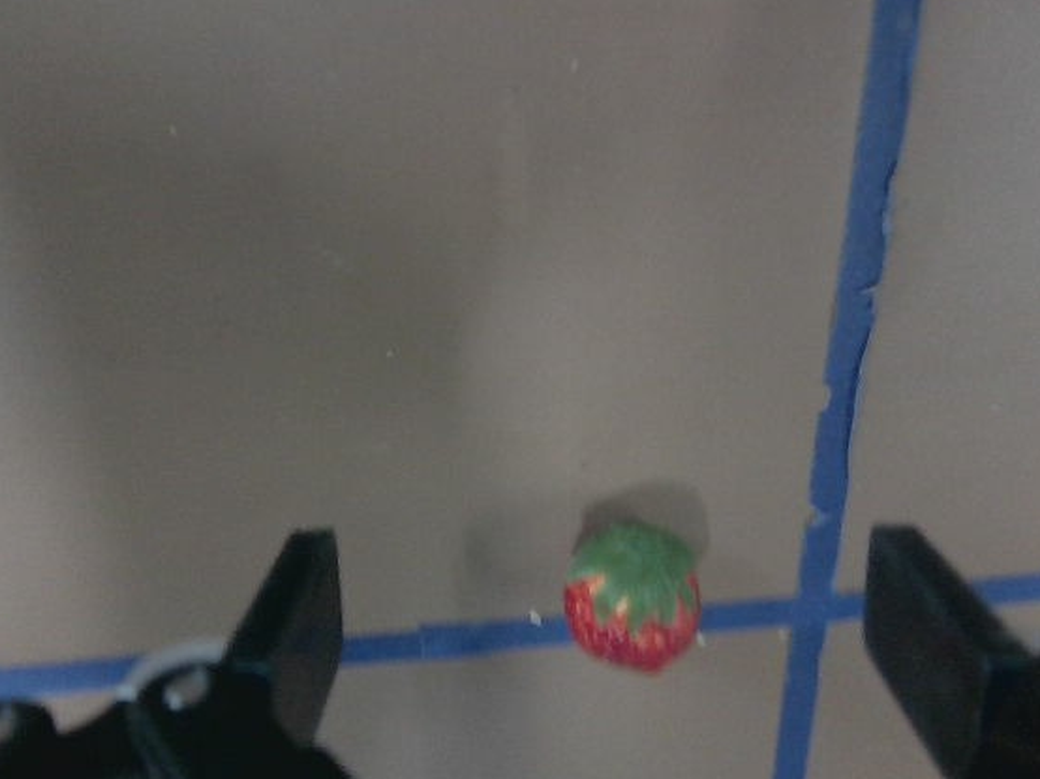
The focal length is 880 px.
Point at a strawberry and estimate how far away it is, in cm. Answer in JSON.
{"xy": [631, 595], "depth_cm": 19.1}
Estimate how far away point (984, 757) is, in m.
0.08
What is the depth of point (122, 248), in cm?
17.2
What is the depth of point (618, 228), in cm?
17.9
